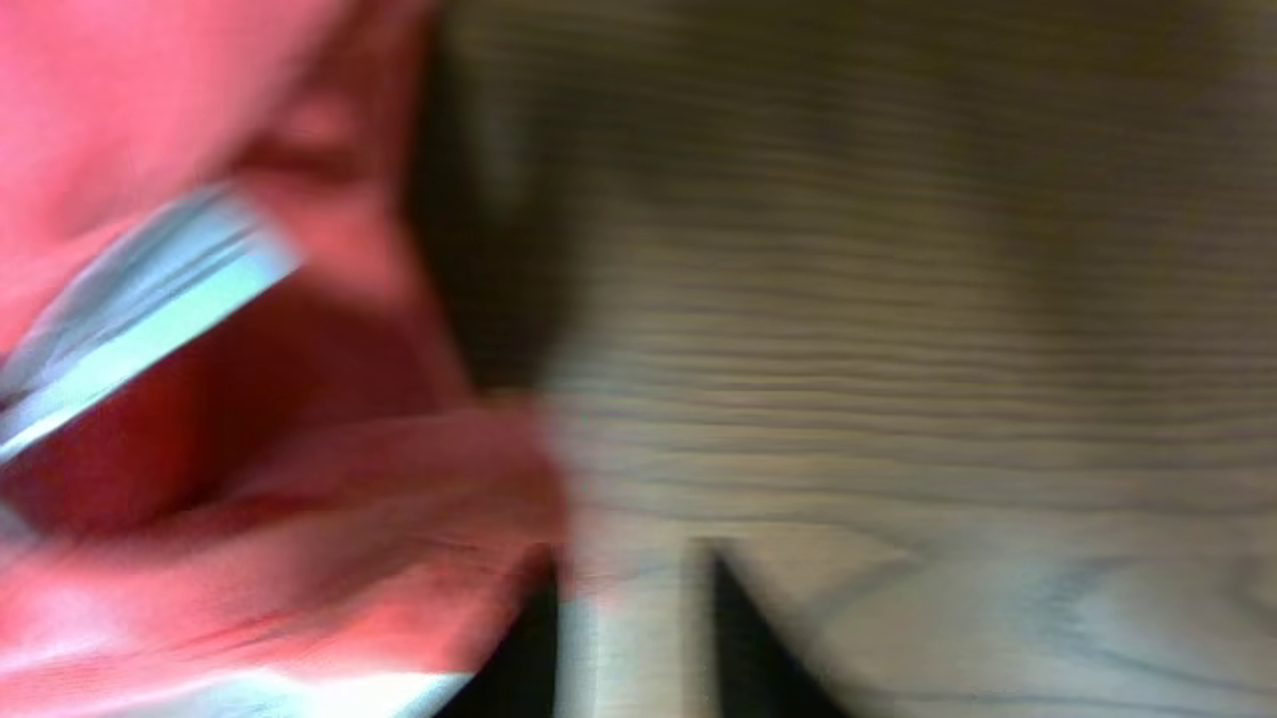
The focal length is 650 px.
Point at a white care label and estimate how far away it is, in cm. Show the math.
Location: (206, 256)
Opposite edges: (87, 268), (151, 363)
Apparent span = sqrt((151 - 87)^2 + (363 - 268)^2) = 115 px
Physical span: about 2.2 cm
Distance from the camera = focal length * physical span / apparent span = 650 * 2.2 / 115 = 12.4 cm
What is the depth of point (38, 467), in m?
0.133
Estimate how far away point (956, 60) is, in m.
0.160
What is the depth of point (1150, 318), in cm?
19.0
